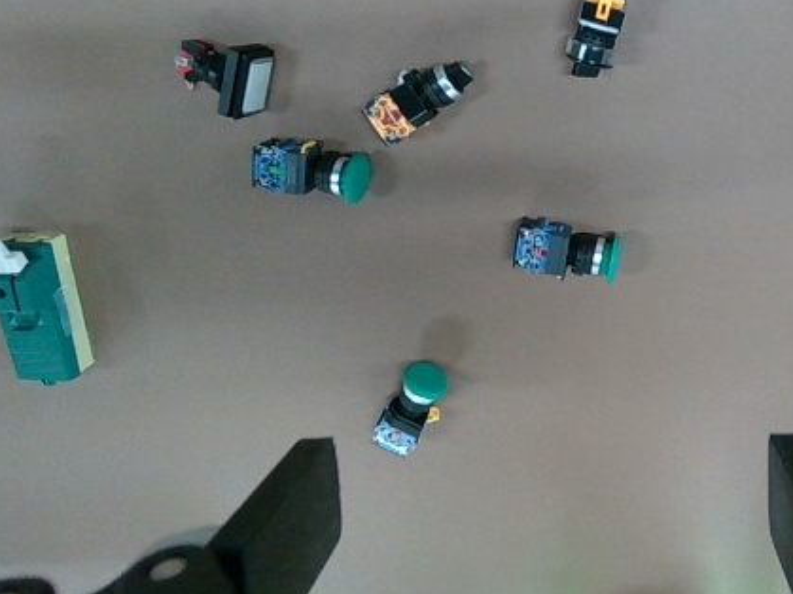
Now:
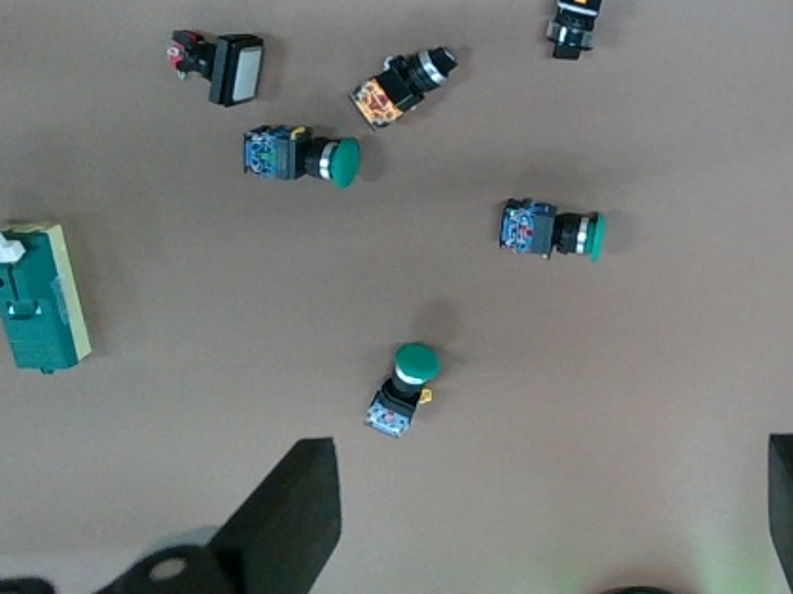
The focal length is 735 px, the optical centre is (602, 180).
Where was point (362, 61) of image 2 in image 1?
[375, 74]
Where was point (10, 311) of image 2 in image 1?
[12, 322]
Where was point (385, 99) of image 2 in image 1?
[398, 114]
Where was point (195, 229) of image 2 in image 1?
[202, 242]
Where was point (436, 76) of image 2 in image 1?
[451, 92]
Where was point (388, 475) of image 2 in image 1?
[394, 493]
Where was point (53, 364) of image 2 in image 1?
[55, 375]
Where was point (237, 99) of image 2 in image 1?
[247, 111]
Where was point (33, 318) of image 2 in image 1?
[35, 329]
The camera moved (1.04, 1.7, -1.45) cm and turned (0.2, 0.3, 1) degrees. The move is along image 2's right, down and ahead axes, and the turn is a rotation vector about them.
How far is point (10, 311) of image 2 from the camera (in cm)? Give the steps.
In image 1: (12, 322)
Lens distortion: too large to triangulate
Depth by eye ≈ 57.7 cm
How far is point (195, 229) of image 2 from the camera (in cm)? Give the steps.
In image 1: (202, 242)
Lens distortion: small
Corrected for the turn = (202, 242) rotated by (-0.2, -0.3, -1) degrees = (198, 252)
Disparity in y = 252 − 229 = 23 px
Pixels from centre = 252 − 180 = 72 px
Depth = (focal length × move down − pixels from centre × move ahead) ÷ disparity = (735 × 1.7 − 72 × (-1.45)) ÷ 23 = (1249.5 − (-104.4)) ÷ 23 = 1353.9 ÷ 23 = 58.9 cm
